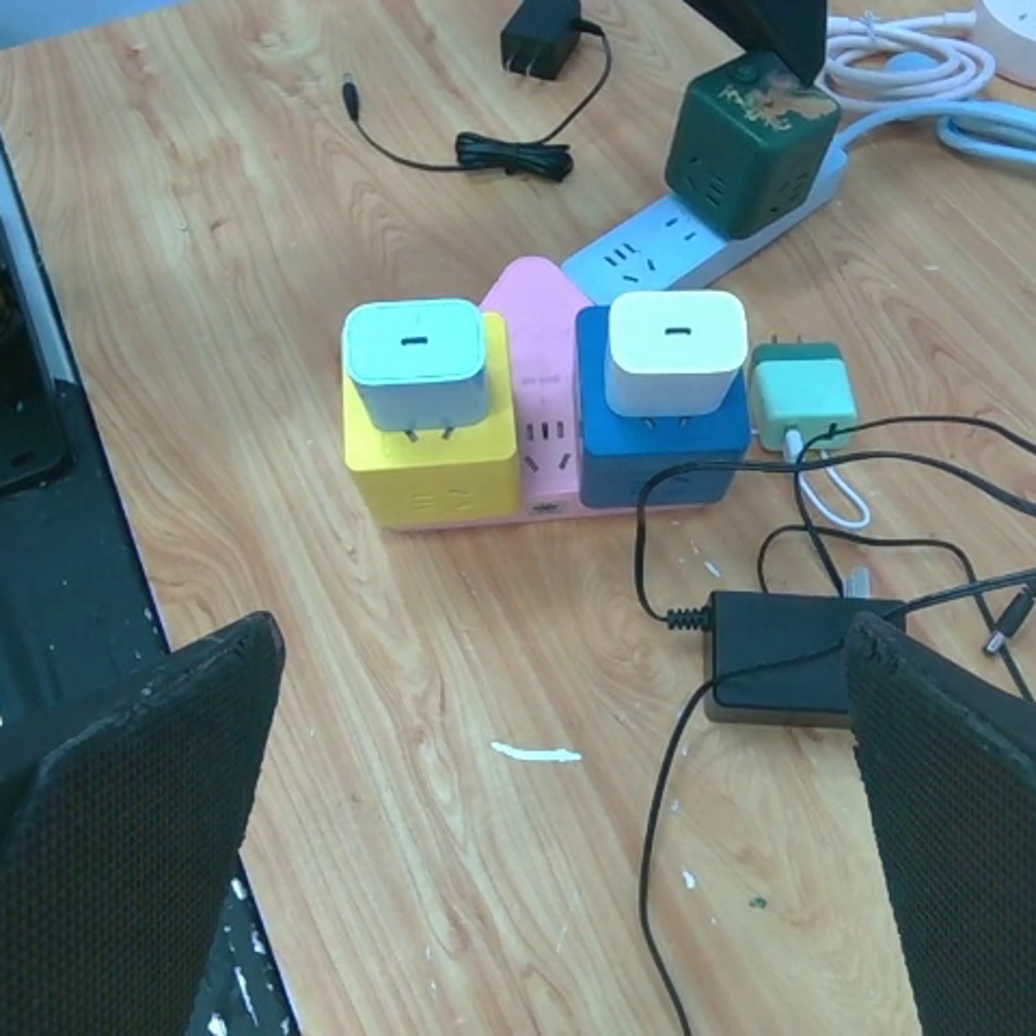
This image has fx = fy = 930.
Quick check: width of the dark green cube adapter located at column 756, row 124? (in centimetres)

My estimate is 7.4 cm.

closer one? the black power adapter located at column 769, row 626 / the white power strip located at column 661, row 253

The black power adapter is closest.

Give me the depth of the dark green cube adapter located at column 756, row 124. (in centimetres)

Roughly 40.8 cm.

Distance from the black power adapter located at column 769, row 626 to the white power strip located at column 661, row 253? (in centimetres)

They're about 20.3 cm apart.

